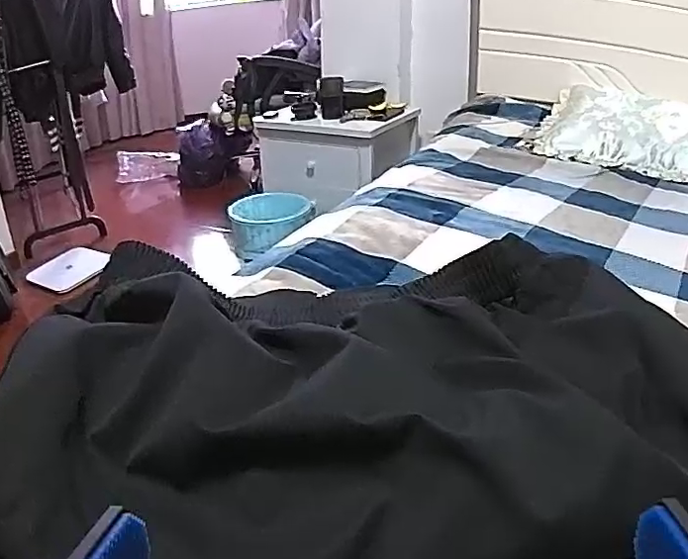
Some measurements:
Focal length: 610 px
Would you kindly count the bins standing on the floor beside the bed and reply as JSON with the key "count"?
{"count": 1}

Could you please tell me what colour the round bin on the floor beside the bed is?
The bin is light blue.

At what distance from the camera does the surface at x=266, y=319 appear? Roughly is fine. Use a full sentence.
The image puts the surface at x=266, y=319 at a depth of 50 cm.

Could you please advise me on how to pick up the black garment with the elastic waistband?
Please grip it gently by the gathered waistband and lift slowly so the loose fabric can hang freely without snagging.

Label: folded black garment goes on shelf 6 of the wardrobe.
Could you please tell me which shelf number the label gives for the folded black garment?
Shelf 6.

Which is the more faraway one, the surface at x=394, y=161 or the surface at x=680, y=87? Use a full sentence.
Between the surface at x=680, y=87 and the surface at x=394, y=161, the one that lies farther from the camera is the surface at x=394, y=161.

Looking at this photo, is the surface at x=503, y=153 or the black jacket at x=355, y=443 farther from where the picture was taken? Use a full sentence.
In this photo, of the surface at x=503, y=153 and the black jacket at x=355, y=443, the more distant one is the surface at x=503, y=153.

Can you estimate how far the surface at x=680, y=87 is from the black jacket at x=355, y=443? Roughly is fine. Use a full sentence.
From the black jacket at x=355, y=443 to the surface at x=680, y=87 it is 181 cm.

